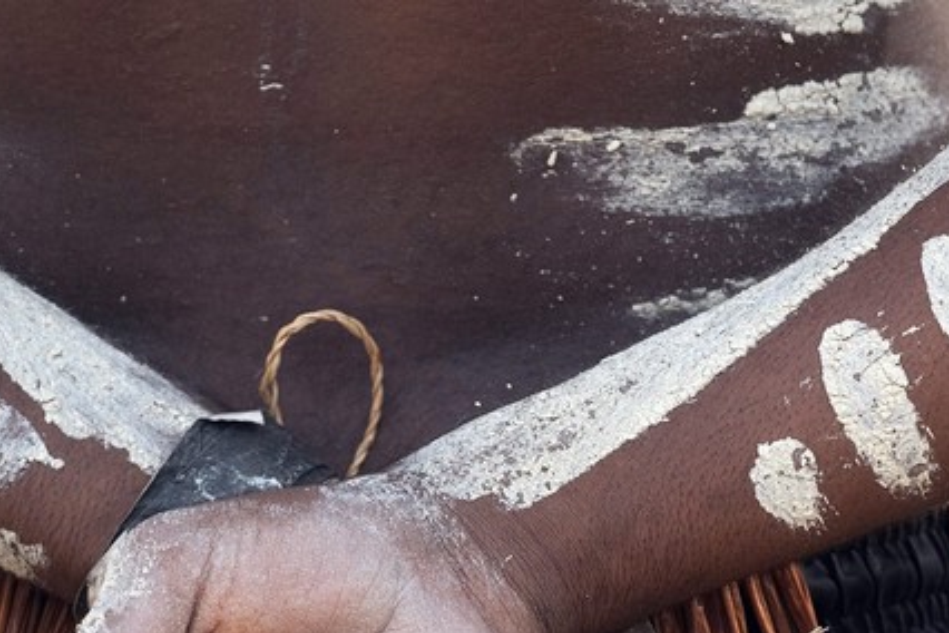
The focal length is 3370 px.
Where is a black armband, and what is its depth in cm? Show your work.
Position in the image: (223, 466)
Edges: (121, 524), (297, 446)
Size in the image = sqrt((297 - 121)^2 + (524 - 446)^2) = 193 px
Physical size: about 4.4 cm
Distance = focal length * physical size / size in the image = 3370 * 4.4 / 193 = 76.8 cm
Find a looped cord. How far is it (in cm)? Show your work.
Position in the image: (370, 371)
Edges: (290, 319), (373, 437)
Size in the image = sqrt((373 - 290)^2 + (437 - 319)^2) = 144 px
Physical size: about 3.4 cm
Distance = focal length * physical size / size in the image = 3370 * 3.4 / 144 = 79.6 cm
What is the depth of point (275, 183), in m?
0.818
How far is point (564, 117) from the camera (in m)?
0.819
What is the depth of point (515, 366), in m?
0.819
